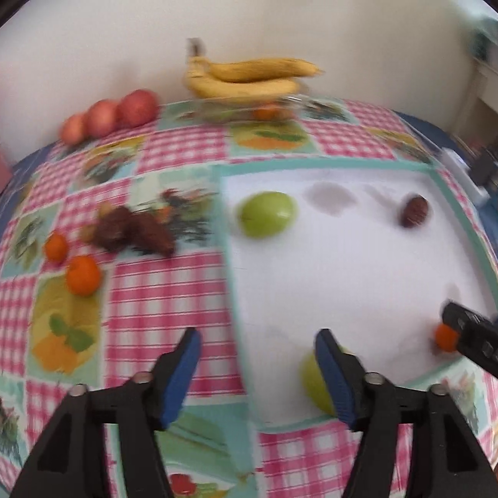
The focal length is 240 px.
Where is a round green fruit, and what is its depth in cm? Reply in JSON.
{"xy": [267, 213], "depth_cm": 18.2}
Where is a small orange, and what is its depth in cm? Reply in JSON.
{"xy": [84, 275], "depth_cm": 16.6}
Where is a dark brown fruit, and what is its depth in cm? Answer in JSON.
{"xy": [414, 213], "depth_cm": 20.0}
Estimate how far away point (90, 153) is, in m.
0.29
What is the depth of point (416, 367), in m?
0.16
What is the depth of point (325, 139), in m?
0.29
